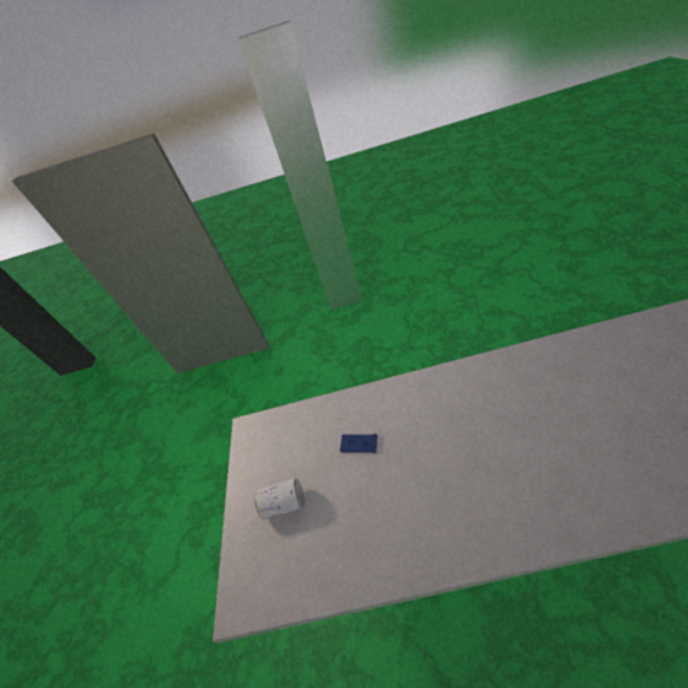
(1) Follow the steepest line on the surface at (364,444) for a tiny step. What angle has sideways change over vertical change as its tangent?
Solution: 88°
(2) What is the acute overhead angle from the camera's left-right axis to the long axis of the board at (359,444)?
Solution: 8°
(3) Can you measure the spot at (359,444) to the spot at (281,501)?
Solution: 25.5 cm
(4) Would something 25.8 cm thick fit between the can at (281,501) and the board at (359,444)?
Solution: no
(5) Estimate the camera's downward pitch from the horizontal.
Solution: 44°
